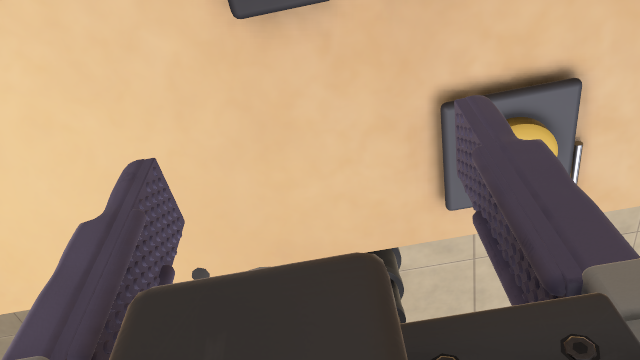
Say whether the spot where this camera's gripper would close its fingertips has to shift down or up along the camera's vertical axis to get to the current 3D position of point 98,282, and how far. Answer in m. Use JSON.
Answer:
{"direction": "down", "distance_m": 0.028}

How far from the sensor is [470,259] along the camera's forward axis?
71.83 inches

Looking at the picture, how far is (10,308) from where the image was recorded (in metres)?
0.646

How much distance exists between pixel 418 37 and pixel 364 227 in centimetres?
23.9

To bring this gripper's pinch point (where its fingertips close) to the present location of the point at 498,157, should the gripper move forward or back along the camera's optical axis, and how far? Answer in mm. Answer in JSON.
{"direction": "back", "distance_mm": 40}

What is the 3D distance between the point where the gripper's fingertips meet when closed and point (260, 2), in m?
0.285

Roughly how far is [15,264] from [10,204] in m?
0.098

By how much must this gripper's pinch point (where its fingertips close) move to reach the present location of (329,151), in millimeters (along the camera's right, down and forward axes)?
(14, -26, 368)

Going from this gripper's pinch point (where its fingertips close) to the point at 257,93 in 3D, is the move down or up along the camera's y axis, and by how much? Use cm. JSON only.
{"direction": "up", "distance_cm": 8.2}

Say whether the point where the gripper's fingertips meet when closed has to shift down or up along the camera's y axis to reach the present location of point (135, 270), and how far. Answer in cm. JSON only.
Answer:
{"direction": "down", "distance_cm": 2.9}

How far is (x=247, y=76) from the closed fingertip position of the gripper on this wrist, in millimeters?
336

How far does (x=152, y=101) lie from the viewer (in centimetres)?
48.3

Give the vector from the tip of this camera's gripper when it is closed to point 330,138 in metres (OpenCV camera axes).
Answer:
(0.015, -0.040, 0.358)

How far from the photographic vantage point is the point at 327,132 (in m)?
0.512

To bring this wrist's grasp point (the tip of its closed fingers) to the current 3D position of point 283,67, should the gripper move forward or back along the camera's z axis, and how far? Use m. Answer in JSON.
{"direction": "forward", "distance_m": 0.310}

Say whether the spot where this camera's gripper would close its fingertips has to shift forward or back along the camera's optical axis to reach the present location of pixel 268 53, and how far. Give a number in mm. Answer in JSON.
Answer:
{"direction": "forward", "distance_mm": 302}

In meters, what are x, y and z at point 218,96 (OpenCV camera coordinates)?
(-0.102, -0.084, 0.483)

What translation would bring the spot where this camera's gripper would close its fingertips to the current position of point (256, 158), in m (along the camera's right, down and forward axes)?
(-0.066, -0.019, 0.369)

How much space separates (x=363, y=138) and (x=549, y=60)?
0.200 m

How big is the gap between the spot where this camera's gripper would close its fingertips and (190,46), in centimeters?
34.0
